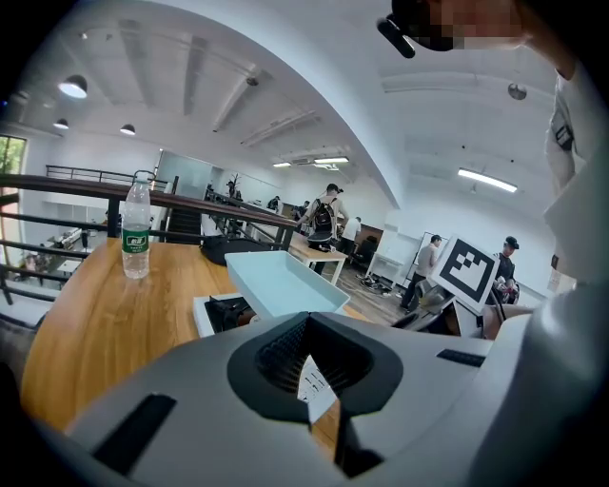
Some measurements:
Measured from the camera, the point at 373,268 is 396 cm away.
Between the point at 338,267 and the point at 231,240, the one lying at greater depth is the point at 338,267.
As far as I can tell, the point at 353,187 is 459 cm from the camera.
Between the point at 231,240 and the point at 373,268, the distance is 412 cm.
